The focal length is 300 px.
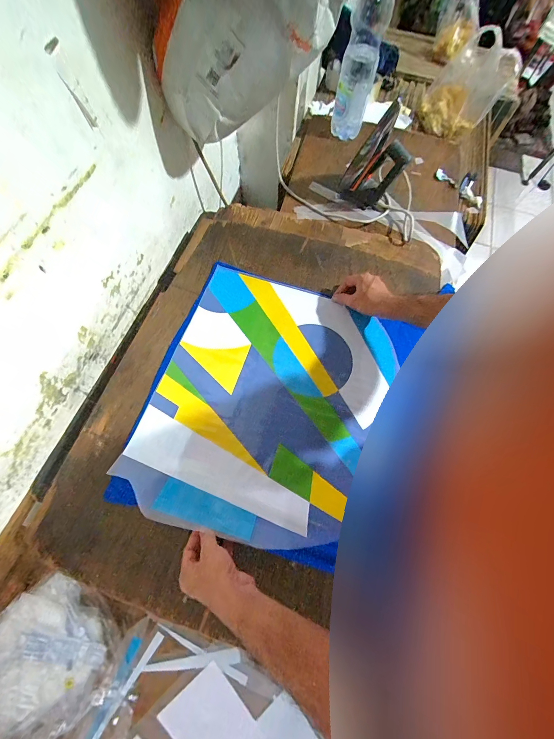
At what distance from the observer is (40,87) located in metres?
0.353

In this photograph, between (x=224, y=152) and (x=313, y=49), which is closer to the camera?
(x=313, y=49)

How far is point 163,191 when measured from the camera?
0.651 meters

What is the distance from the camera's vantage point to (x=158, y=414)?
553 mm

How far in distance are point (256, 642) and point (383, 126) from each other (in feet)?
3.079

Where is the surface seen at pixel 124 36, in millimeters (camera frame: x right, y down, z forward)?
(-226, -493, 441)

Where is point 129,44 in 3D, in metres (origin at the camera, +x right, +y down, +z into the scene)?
(-0.223, -0.490, 0.449)

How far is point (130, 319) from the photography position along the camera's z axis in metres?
0.675

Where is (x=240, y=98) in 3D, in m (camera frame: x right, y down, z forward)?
(-0.062, -0.464, 0.511)

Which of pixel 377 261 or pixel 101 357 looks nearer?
pixel 101 357

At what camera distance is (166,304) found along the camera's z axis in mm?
649

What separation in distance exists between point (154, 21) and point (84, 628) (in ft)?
2.988

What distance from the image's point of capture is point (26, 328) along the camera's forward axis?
1.442ft

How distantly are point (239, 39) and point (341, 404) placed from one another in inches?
23.16

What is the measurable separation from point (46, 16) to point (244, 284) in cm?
44.0

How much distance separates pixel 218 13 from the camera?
1.326 ft

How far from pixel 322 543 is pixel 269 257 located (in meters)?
0.606

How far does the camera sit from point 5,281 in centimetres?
38.5

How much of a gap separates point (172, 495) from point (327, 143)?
1.014 metres

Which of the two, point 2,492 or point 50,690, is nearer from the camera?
point 50,690

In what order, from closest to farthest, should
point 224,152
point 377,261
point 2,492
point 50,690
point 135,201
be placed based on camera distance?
point 50,690 < point 2,492 < point 135,201 < point 377,261 < point 224,152

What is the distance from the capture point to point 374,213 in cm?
77.0

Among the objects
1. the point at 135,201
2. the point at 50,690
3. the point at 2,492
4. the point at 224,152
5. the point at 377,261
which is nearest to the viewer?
the point at 50,690
